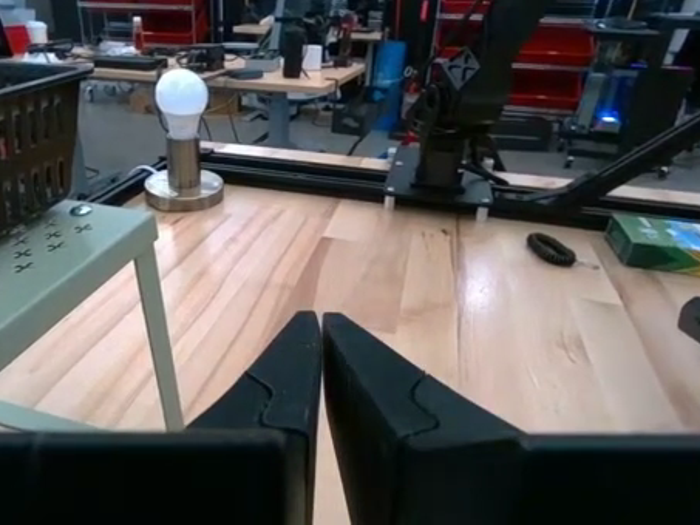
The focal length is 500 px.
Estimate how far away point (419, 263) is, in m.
0.489
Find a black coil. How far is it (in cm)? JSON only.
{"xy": [555, 254], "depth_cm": 49.3}
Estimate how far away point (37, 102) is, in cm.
17.4
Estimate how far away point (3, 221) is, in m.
0.180
